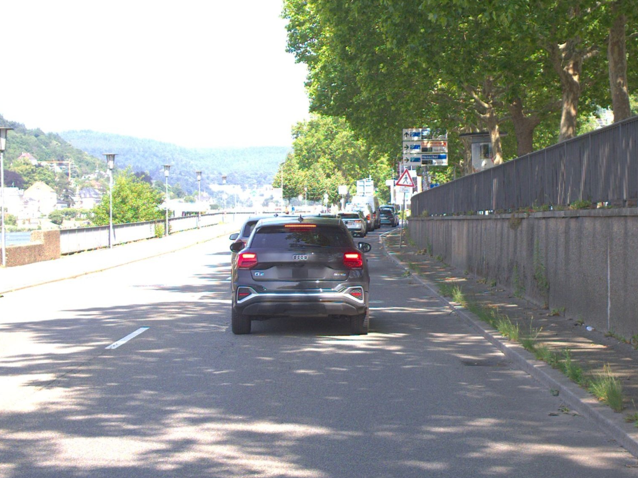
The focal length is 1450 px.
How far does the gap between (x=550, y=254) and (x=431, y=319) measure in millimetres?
2205

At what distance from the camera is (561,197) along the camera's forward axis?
73.9 ft

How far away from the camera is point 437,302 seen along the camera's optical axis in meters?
25.6

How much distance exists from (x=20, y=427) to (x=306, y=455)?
95.4 inches

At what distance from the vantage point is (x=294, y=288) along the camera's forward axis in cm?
1793

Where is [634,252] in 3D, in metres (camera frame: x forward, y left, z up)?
(15.85, -3.46, -0.15)

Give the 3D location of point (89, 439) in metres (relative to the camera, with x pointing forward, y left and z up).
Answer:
(10.05, 1.58, -1.38)

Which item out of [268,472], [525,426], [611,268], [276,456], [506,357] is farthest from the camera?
[611,268]

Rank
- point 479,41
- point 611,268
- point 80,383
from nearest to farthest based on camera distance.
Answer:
1. point 80,383
2. point 611,268
3. point 479,41

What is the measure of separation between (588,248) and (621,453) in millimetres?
9726

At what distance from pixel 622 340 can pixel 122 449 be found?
8.14 m

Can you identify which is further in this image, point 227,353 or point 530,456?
point 227,353

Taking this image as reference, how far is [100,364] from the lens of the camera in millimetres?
15087

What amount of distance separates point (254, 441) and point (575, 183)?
1204cm

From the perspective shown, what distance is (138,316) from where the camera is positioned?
72.6ft

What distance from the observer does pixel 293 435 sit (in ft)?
33.5

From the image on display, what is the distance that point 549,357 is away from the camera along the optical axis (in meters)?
14.3

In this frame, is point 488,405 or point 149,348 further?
point 149,348

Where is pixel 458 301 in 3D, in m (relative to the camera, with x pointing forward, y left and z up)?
(24.75, -2.39, -1.06)

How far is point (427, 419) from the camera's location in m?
11.1

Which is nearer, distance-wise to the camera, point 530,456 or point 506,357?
point 530,456

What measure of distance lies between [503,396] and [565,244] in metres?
8.82

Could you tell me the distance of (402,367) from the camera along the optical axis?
15.0 metres
